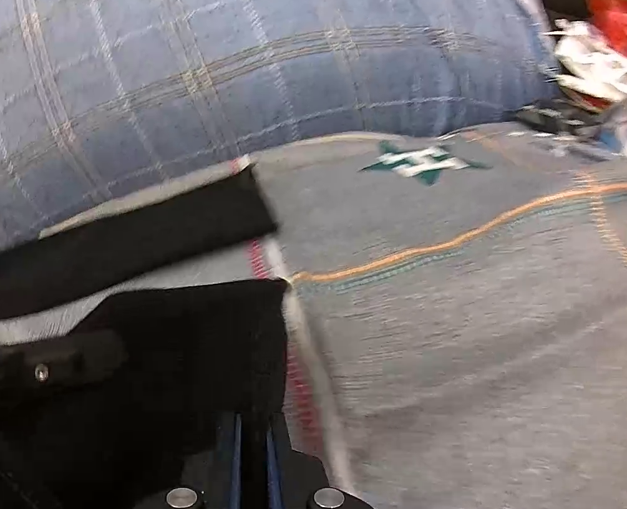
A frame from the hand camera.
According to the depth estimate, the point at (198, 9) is 33.2 centimeters from the camera.
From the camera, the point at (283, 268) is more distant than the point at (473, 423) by 8.4 centimeters.
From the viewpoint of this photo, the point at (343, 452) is 12.8 centimeters away.
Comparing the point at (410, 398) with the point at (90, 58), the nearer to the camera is the point at (410, 398).
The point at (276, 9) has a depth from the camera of 34.8 centimeters.
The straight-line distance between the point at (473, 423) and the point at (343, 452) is 5.4 centimeters.
